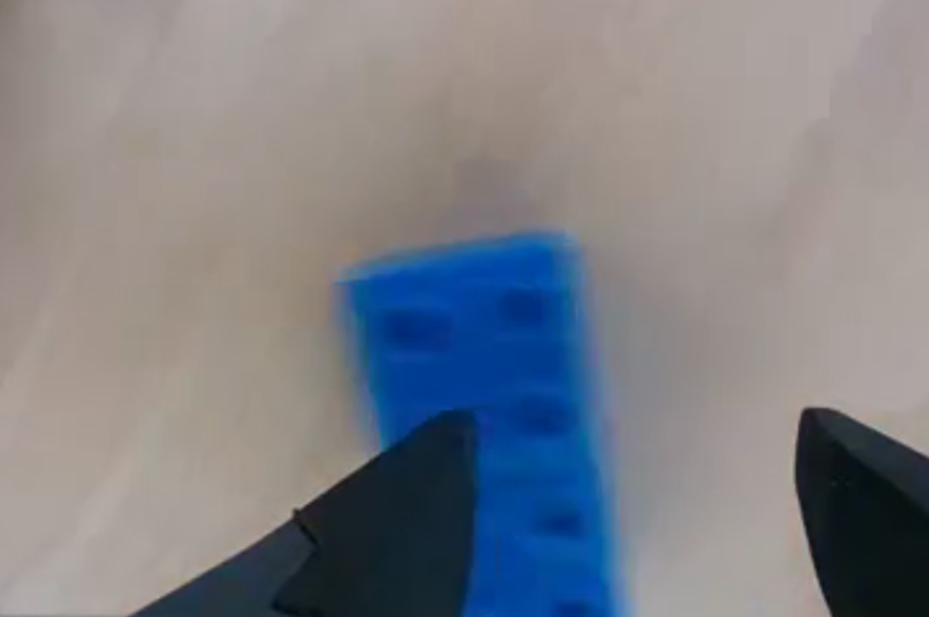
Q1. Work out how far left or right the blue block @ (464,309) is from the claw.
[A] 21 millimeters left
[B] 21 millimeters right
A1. [A] 21 millimeters left

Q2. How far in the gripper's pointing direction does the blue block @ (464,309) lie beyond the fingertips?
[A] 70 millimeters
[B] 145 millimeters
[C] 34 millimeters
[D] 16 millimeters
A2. [D] 16 millimeters

